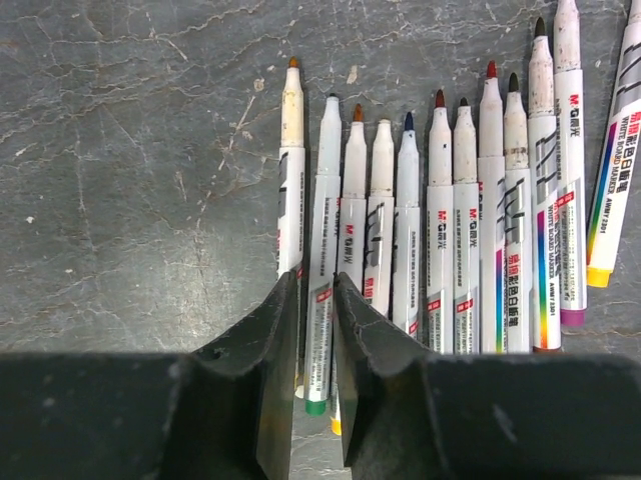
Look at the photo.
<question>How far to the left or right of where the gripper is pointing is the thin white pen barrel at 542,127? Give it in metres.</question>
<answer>0.085 right</answer>
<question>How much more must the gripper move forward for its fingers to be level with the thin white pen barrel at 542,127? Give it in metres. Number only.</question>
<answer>0.044</answer>
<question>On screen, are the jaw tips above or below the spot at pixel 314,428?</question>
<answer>above</answer>
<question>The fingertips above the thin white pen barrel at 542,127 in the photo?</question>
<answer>no</answer>
